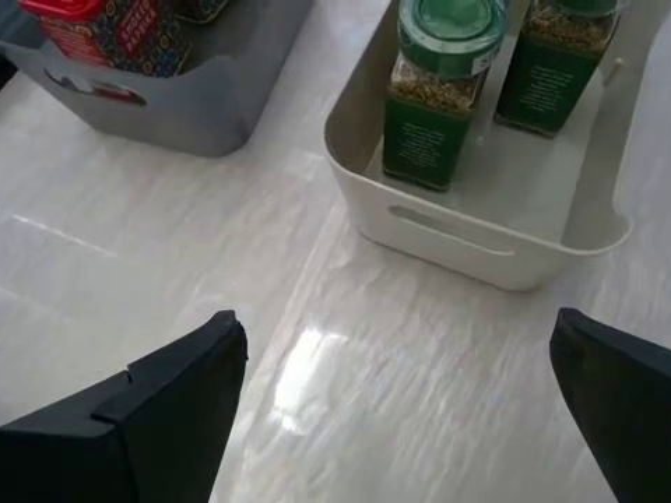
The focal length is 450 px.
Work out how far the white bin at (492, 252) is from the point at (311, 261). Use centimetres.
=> 10.8 cm
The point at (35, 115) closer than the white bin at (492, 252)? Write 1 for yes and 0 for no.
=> 0
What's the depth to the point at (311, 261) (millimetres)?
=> 268 mm
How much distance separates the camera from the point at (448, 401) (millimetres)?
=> 233 mm
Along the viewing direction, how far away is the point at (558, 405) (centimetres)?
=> 22.7 cm
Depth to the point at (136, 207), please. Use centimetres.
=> 29.2 cm
